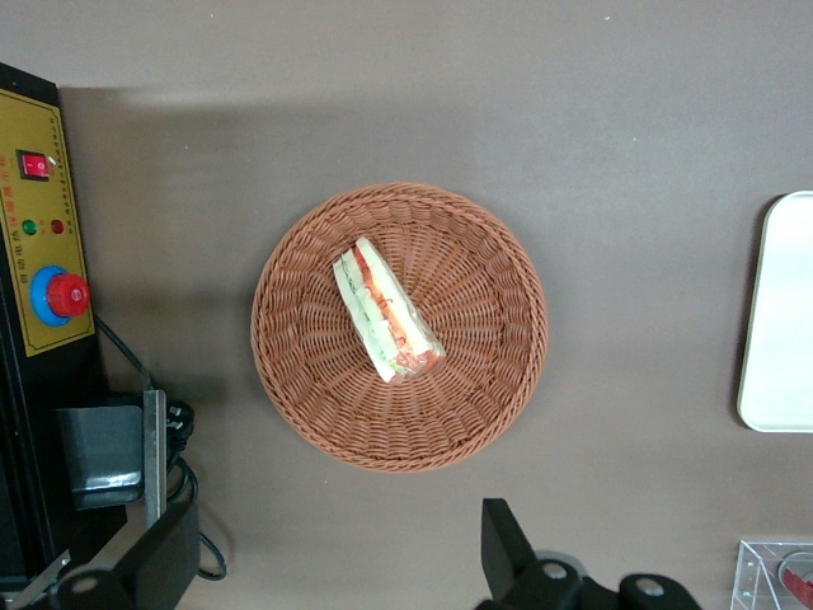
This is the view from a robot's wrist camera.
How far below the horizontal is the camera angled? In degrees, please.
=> 82°
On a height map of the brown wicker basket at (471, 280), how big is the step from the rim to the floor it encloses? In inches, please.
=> 1.6 inches
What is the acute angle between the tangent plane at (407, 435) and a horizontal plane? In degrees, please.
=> 41°
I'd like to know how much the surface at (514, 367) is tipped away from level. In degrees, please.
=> 47°
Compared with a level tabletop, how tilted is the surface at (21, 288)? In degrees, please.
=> 87°
